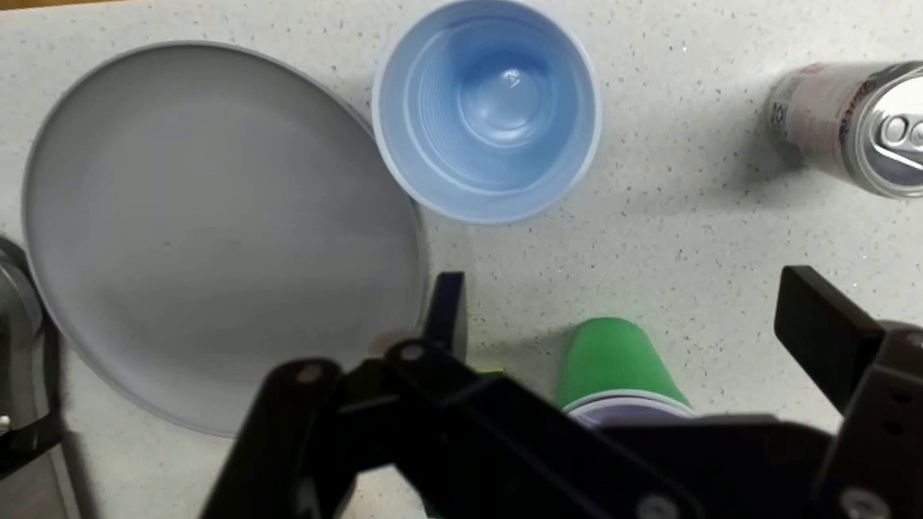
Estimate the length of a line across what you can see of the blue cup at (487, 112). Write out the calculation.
True span: about 9.1 cm
Edges: (402, 37), (572, 186)
Span in the image = sqrt((572 - 402)^2 + (186 - 37)^2) = 226 px
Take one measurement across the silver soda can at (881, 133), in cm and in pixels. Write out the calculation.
True span: about 5.7 cm
Edges: (880, 63), (882, 194)
Span in the image = sqrt((882 - 880)^2 + (194 - 63)^2) = 131 px
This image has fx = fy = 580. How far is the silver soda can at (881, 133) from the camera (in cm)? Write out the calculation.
Depth = focal length * true span / span in the image = 580 * 5.7 / 131 = 25.2 cm
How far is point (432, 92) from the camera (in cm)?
29.1
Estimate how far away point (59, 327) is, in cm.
39.2
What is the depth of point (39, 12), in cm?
35.2
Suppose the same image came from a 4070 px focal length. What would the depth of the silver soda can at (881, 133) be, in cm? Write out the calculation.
Depth = focal length * true span / span in the image = 4070 * 5.7 / 131 = 177.1 cm
